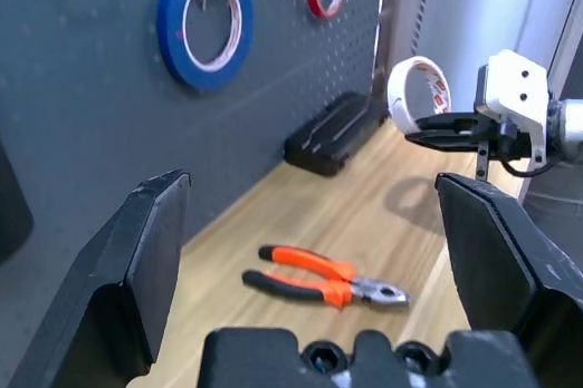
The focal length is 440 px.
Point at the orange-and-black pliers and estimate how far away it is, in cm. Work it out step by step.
Location: (343, 284)
Opposite edges: (323, 301), (331, 260)
Span in the image = √((331 − 323)² + (301 − 260)²) = 42 px
Real span ≈ 4.2 cm
Distance from the camera = focal length × real span / span in the image = 440 × 4.2 / 42 = 44.0 cm
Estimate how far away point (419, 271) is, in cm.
44.7
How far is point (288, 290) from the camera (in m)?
0.41
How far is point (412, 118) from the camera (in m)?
0.43
